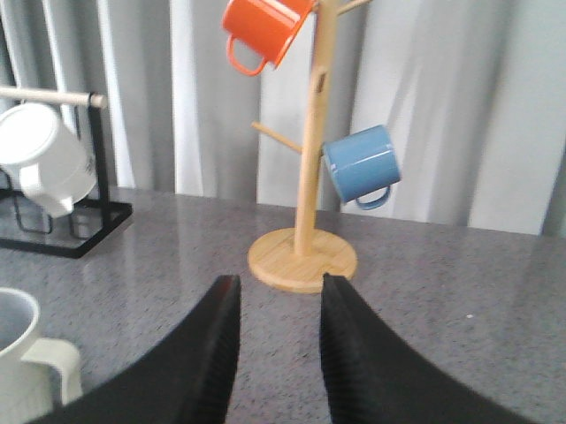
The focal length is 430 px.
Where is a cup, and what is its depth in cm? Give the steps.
Location: (360, 161)
Edge pixels: (333, 181), (395, 160)
Apparent size = √((395 - 333)² + (181 - 160)²) = 65 px
Real size ≈ 6.8 cm
Depth = focal length · real size / apparent size = 430 · 6.8 / 65 = 45.0 cm
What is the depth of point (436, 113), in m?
0.57
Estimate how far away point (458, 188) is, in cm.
61.4
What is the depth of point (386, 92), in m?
0.57
